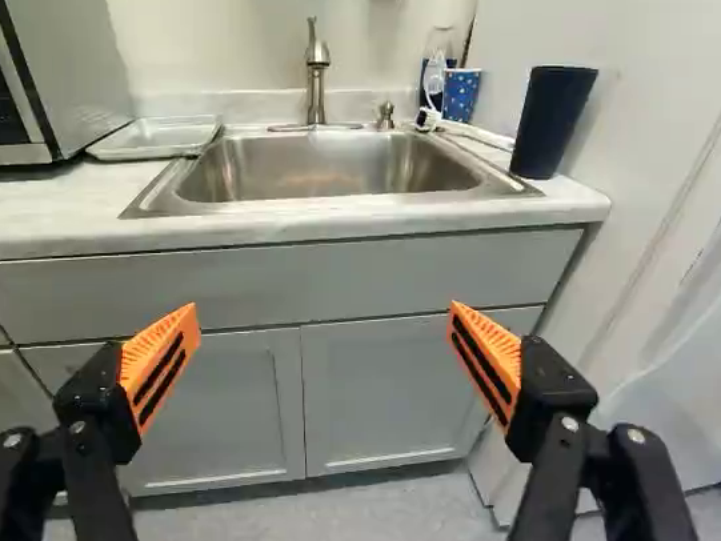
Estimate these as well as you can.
> How long is the dark blue tumbler at (x=551, y=123), measured along its longest visible side? Measure in millimetres. A rough figure will do. Answer in JSON.
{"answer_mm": 169}
> What's the 3D distance the blue patterned cup at (x=461, y=95) to the sink at (x=327, y=167)? Measure in millimetres. A rough figure will do. Answer in JSON.
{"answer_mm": 382}
> Which is closer to the camera if you compare the countertop at (x=13, y=207) and the white tray at (x=153, y=136)? Answer in JSON.
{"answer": "countertop"}
